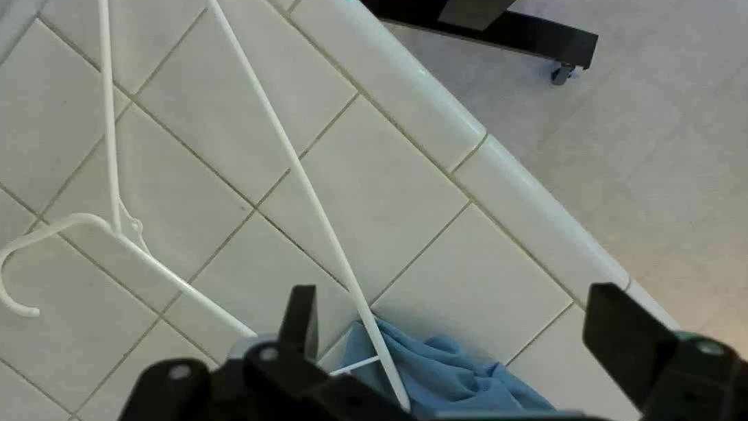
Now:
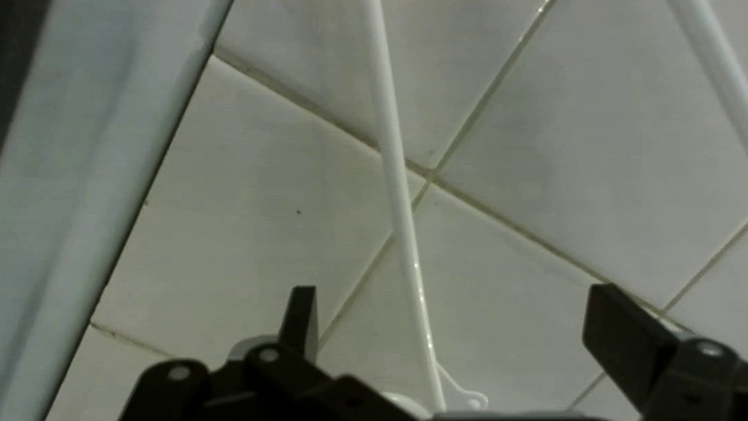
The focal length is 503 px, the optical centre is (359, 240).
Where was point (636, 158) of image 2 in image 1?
[233, 111]
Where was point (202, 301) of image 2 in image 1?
[9, 142]
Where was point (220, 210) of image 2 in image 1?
[28, 93]
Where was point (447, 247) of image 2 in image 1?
[139, 139]
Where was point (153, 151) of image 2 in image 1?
[2, 58]
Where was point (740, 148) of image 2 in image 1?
[283, 117]
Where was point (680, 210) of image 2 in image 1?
[258, 144]
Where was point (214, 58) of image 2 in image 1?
[39, 21]
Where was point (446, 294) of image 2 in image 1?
[137, 166]
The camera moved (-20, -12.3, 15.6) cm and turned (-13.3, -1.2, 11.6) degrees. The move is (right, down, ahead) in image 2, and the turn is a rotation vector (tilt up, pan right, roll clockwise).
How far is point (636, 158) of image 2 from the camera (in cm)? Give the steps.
Match in image 1: (233, 111)
Lens distortion: small
Without the rotation = (233, 111) rotated by (13.3, 1.2, -11.6) degrees = (196, 9)
Shift in x = 196 - 636 = -440 px
Pixels from centre = 196 - 359 = -163 px
Depth = (focal length * move right - pixels from centre * move ahead) / shift = (503 * (-20) - (-163) * 15.6) / (-440) = (-10060 - (-2542.8)) / (-440) = -7517.2 / (-440) = 17.1 cm
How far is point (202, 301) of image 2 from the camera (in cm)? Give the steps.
Match in image 1: (9, 142)
Lens distortion: small
Without the rotation = (9, 142) rotated by (13.3, 1.2, -11.6) degrees = (-20, 94)
Shift in x = -20 - 202 = -222 px
Pixels from centre = -20 - 359 = -379 px
Depth = (focal length * move right - pixels from centre * move ahead) / shift = (503 * (-20) - (-379) * 15.6) / (-222) = (-10060 - (-5912.4)) / (-222) = -4147.6 / (-222) = 18.7 cm
